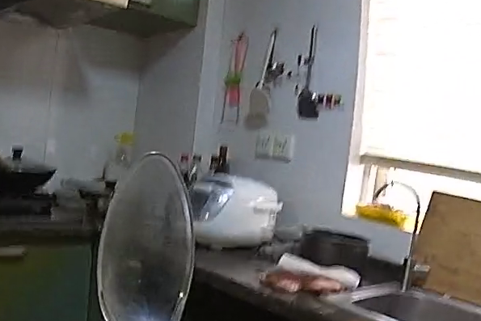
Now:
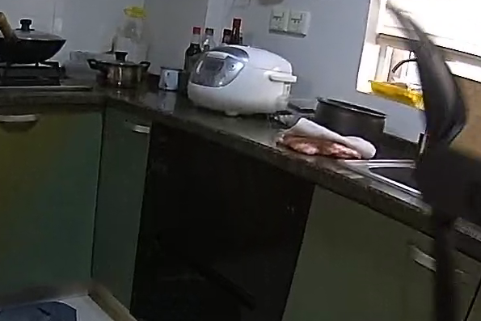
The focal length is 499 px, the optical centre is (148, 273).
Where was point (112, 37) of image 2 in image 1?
[103, 163]
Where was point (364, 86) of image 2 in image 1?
[348, 211]
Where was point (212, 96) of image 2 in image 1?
[197, 231]
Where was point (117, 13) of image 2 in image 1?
[108, 138]
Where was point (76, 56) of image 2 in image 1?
[67, 184]
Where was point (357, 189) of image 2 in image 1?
out of view
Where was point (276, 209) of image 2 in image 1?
out of view
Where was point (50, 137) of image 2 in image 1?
[40, 269]
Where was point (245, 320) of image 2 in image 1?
out of view
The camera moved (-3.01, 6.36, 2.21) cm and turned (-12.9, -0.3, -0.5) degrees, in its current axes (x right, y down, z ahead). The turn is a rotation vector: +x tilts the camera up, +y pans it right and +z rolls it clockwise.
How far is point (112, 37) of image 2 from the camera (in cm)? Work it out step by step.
Match in image 1: (103, 163)
Lens distortion: too large to triangulate
Estimated depth: about 207.6 cm
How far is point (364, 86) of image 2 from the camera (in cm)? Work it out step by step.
Match in image 1: (348, 211)
Lens distortion: too large to triangulate
Estimated depth: about 139.8 cm
